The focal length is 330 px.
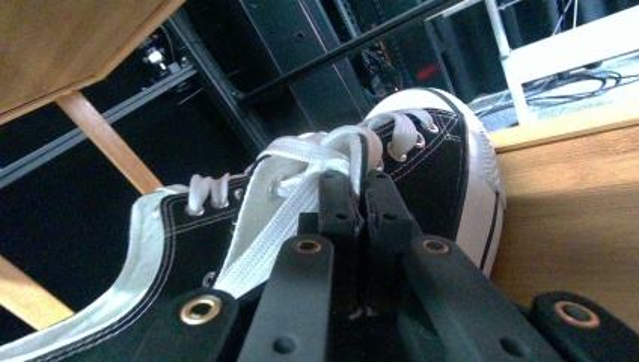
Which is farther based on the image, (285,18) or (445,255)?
(285,18)

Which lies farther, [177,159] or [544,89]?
[544,89]

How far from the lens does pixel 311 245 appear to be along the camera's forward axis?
7.6 centimetres

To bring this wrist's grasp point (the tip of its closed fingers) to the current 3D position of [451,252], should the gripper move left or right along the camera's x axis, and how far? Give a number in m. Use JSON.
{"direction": "right", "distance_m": 0.021}

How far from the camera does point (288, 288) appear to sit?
0.202 ft

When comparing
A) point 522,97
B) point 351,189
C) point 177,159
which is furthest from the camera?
point 522,97

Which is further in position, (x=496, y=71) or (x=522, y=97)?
(x=496, y=71)

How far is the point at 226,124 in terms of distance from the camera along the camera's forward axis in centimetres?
109.1

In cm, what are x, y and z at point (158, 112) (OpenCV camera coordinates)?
(-44.5, -19.5, 91.2)

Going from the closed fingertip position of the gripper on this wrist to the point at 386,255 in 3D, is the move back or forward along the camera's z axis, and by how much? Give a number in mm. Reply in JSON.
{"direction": "back", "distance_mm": 32}

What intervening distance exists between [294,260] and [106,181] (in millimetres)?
892

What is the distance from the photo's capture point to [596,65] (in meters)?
1.630

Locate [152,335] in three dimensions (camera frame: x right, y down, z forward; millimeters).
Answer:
(-27, 25, 53)

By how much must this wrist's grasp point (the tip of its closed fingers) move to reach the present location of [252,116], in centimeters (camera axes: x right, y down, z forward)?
(-22.2, -22.0, 95.0)

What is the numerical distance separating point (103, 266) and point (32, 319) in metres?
0.654

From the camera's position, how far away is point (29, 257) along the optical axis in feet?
2.249

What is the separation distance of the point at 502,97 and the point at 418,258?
6.061 ft

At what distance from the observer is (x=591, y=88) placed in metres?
1.527

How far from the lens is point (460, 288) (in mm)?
61

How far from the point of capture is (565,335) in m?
0.052

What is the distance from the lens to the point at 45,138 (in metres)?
0.711

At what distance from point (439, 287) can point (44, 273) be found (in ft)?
2.964

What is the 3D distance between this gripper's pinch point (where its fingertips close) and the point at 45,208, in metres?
0.853

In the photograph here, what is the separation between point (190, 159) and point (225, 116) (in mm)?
171

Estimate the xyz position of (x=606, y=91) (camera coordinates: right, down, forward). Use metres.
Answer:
(1.291, -0.406, 1.453)

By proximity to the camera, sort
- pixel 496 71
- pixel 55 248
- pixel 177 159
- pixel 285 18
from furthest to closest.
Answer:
1. pixel 496 71
2. pixel 285 18
3. pixel 177 159
4. pixel 55 248

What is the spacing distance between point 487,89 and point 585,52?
0.416 meters
